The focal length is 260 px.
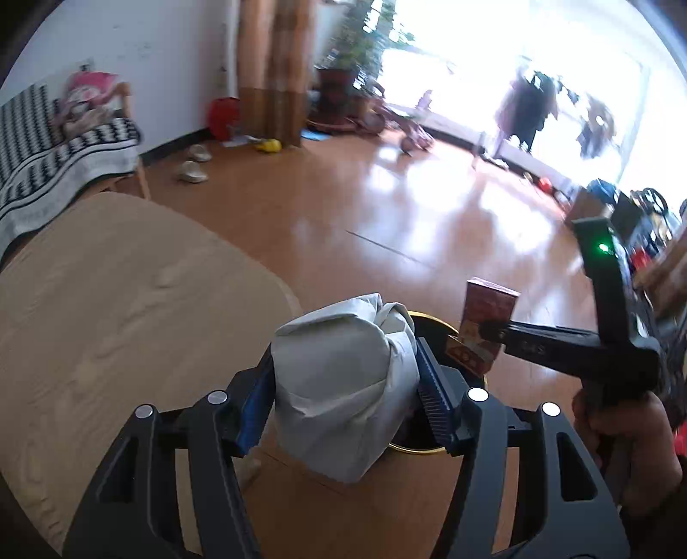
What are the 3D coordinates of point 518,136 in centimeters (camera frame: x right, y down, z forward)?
(143.9, -119.1, 160.9)

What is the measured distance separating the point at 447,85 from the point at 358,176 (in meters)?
1.97

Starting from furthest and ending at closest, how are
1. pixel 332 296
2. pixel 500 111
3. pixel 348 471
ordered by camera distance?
pixel 500 111 > pixel 332 296 > pixel 348 471

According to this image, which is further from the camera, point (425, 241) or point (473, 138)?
point (473, 138)

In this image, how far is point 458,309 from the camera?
2.735ft

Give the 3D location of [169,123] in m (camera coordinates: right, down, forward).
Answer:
(-1.275, -1.129, 1.342)

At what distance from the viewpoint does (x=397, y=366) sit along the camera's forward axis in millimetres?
88

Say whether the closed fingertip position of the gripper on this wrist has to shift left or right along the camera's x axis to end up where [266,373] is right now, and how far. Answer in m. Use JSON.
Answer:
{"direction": "left", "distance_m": 0.029}

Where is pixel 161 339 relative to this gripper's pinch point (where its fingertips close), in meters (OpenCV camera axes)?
(-0.139, 0.011, 0.030)

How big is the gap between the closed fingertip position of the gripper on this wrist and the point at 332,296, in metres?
0.67

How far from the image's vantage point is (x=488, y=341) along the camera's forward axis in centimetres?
23.1

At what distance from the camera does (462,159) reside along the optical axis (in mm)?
2187

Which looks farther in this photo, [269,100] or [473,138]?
[473,138]

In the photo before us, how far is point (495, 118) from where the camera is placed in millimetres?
1657

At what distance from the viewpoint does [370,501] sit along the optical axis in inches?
16.13

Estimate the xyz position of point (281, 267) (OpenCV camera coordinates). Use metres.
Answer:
(-0.209, -0.038, 0.847)

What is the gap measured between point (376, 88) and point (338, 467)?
2.66 meters

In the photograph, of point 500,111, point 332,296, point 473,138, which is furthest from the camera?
point 473,138

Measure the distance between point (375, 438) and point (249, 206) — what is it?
1.15 metres

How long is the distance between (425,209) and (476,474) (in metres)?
1.36

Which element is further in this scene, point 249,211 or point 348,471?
point 249,211

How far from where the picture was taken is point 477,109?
7.141ft

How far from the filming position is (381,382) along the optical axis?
0.09 meters

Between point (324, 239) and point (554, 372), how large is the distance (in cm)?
100.7

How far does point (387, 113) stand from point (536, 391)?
2.28 m

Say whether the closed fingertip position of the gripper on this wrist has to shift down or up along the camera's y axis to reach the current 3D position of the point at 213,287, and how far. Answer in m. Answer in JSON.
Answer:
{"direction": "up", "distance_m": 0.028}

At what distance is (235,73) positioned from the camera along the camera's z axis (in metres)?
1.53
